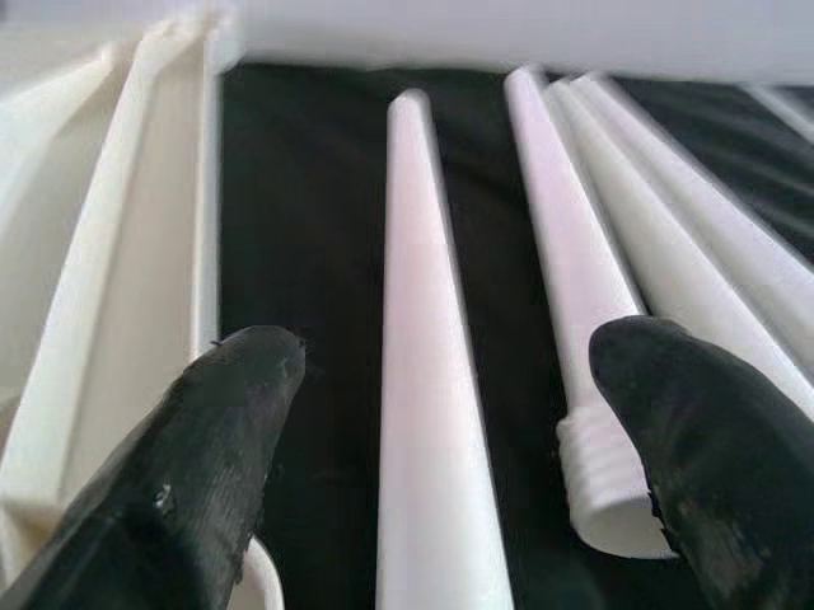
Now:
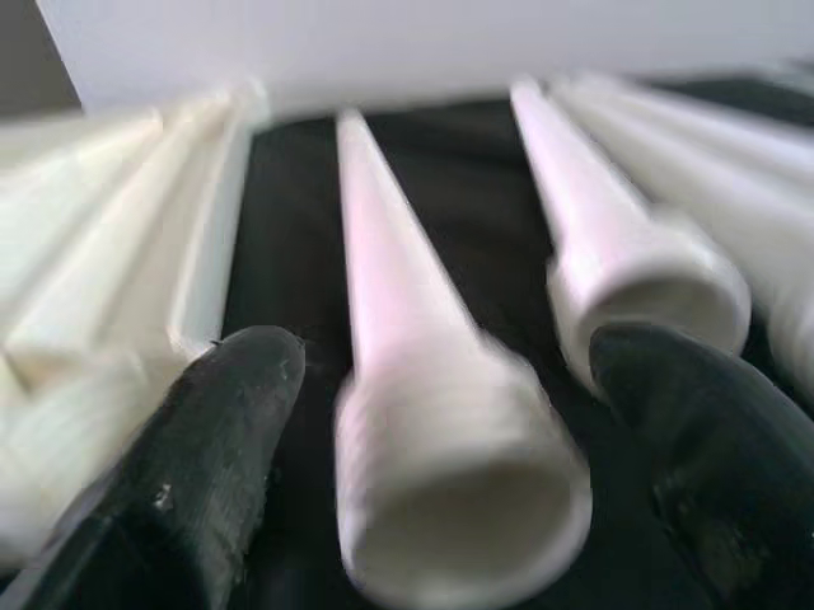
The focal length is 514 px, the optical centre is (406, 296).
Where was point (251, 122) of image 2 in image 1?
[220, 66]
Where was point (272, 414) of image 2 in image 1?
on the gripper
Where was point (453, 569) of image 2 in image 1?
out of view
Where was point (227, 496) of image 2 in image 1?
on the gripper
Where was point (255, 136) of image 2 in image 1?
[225, 81]
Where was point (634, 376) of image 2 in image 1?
on the gripper
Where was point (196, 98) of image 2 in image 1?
[156, 22]
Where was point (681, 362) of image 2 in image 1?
on the gripper
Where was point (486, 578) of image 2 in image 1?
out of view
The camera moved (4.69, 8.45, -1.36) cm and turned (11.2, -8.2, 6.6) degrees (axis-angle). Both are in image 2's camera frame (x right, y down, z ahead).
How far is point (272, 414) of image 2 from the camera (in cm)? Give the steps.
Same point in image 1: it moves with the camera, so can't triangulate
Depth by eye: about 8.2 cm
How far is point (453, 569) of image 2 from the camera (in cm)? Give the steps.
Same point in image 1: out of view, so can't triangulate
Depth by eye: about 9.8 cm
